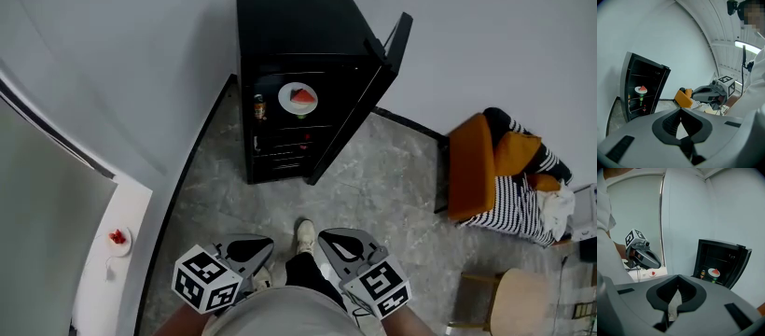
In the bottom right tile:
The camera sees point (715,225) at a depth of 35.3 inches.
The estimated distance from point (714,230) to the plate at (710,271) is 37.9 inches.
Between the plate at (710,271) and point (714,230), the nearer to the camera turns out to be the plate at (710,271).
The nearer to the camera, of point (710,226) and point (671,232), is point (671,232).
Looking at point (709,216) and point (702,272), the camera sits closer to point (702,272).
